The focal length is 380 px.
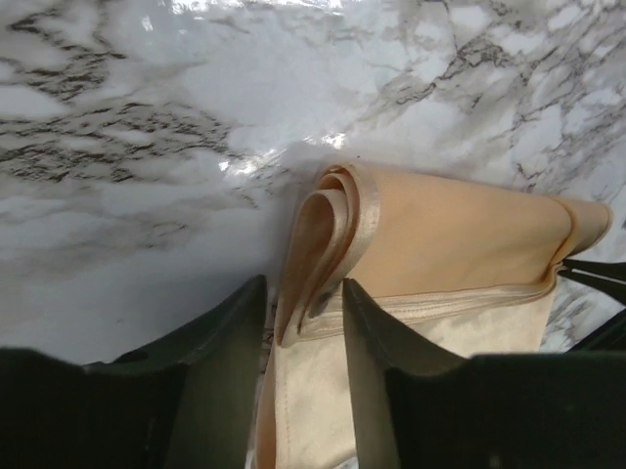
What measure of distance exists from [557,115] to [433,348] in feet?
0.647

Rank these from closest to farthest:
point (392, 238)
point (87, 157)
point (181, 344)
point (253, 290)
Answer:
point (181, 344)
point (87, 157)
point (253, 290)
point (392, 238)

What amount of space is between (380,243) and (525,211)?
0.099 meters

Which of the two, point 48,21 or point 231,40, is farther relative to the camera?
point 231,40

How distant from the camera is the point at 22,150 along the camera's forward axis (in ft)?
0.316

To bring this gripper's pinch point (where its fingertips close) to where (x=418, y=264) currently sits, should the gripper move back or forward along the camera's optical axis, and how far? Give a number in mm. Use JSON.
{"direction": "forward", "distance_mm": 36}

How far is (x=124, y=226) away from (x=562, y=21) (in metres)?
0.216

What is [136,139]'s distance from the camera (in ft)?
0.357

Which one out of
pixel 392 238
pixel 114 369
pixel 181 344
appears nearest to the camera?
pixel 114 369

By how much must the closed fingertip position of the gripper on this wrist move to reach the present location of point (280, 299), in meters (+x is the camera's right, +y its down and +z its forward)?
(-0.008, 0.006, 0.006)

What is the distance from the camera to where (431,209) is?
16.2cm

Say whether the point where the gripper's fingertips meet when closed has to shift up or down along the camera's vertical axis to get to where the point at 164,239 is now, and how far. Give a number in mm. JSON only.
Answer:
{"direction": "up", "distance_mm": 19}

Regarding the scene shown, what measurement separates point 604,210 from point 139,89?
296 millimetres

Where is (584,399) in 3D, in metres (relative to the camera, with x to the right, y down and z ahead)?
(0.022, 0.013, 0.031)

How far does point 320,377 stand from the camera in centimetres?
19.1

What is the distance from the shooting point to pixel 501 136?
0.195 m

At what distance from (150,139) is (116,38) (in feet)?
0.087

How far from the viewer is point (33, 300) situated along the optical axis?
11.2 cm

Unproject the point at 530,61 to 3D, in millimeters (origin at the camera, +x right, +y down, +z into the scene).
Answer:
(104, -86, 183)

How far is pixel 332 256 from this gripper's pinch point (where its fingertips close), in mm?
20

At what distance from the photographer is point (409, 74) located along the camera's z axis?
0.149 m

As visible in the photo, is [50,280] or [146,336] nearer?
[50,280]

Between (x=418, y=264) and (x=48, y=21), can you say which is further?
(x=418, y=264)

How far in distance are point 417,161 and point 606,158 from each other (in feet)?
0.616

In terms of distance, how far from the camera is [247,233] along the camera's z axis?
141 mm

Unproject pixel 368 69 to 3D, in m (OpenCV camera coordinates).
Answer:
(0.019, -0.062, 0.139)

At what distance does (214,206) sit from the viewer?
5.11 inches
